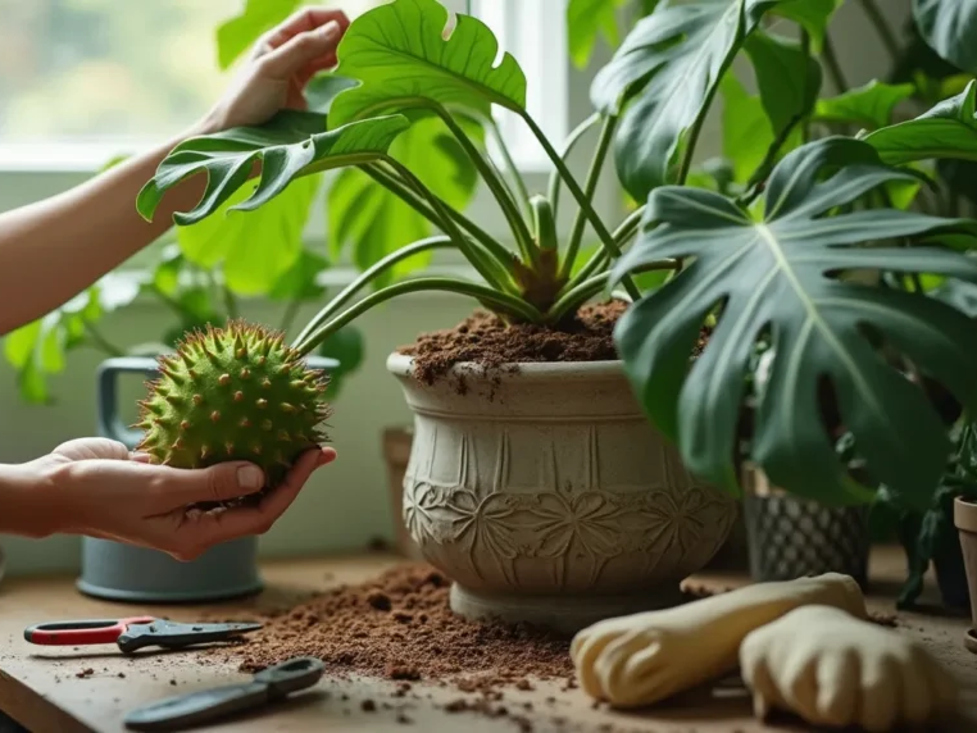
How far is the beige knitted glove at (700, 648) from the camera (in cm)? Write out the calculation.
Edge pixels: (575, 674), (865, 604)
Real span ~ 20.7 cm
Apparent span = sqrt((865 - 575)**2 + (674 - 604)**2) = 298 px
Focal length ~ 1420 px
Distance = focal length * real span / apparent span = 1420 * 20.7 / 298 = 98.6 cm
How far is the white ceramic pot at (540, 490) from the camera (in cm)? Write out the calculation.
Edge pixels: (401, 503), (736, 503)
Real span ~ 27.9 cm
Apparent span = 736 - 401 = 335 px
Distance = focal length * real span / apparent span = 1420 * 27.9 / 335 = 118.3 cm
